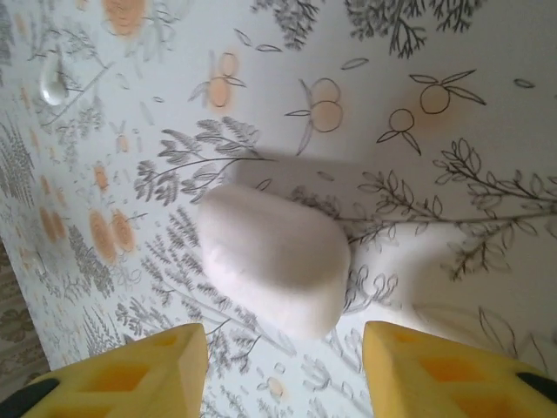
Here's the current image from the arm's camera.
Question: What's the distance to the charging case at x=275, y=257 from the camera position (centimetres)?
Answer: roughly 9.9 centimetres

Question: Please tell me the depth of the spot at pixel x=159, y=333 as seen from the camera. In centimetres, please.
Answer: roughly 8.3 centimetres

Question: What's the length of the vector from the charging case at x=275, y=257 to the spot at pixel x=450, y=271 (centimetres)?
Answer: roughly 4.7 centimetres

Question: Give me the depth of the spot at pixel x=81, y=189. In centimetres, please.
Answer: roughly 25.3 centimetres

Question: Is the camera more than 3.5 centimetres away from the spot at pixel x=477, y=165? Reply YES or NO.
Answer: YES

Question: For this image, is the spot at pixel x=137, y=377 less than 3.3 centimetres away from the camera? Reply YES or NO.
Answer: NO

